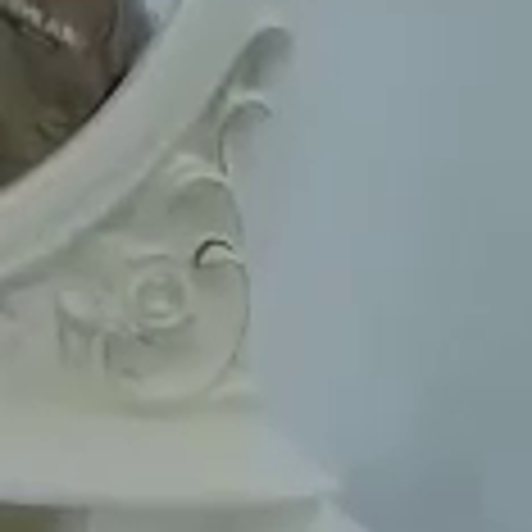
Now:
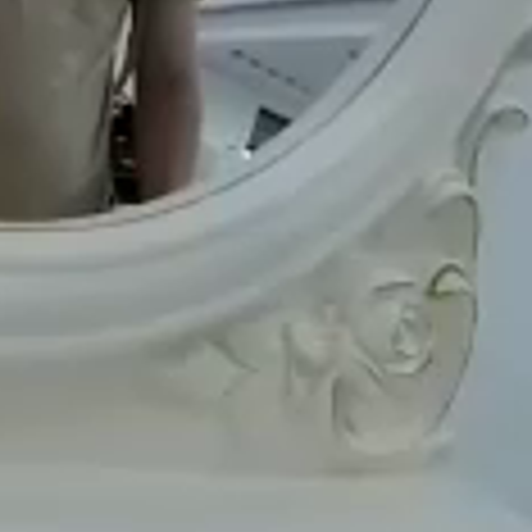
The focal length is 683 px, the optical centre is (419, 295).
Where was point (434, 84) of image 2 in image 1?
[168, 88]
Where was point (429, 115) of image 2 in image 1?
[162, 115]
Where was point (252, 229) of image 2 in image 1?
[10, 218]
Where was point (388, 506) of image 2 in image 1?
[156, 436]
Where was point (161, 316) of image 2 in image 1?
out of view
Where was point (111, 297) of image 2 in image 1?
out of view
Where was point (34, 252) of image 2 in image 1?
out of view
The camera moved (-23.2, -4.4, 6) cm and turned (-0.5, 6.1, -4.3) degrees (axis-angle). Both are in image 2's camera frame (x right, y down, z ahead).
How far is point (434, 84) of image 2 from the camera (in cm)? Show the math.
Match in image 1: (168, 88)
Lens distortion: too large to triangulate
Depth by eye ≈ 38.5 cm
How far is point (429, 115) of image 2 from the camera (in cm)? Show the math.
Match in image 1: (162, 115)
Lens distortion: too large to triangulate
Depth by eye ≈ 38.1 cm
